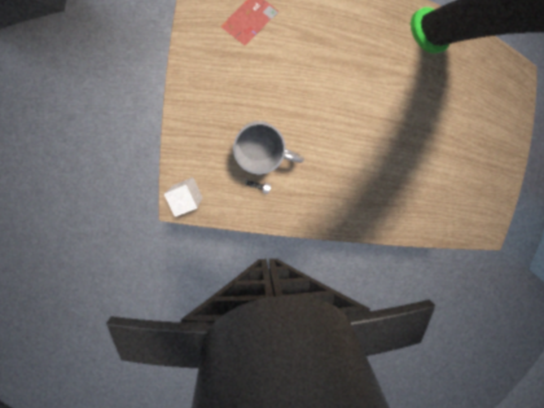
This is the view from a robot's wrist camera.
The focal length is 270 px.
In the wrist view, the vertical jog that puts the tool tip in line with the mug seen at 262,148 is 43 millimeters up.
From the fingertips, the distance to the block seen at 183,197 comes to 292 millimeters.
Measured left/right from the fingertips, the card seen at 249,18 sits 7 millimeters left.
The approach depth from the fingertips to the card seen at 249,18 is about 304 millimeters.
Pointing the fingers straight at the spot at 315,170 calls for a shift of 107 millimeters right and 7 millimeters up.
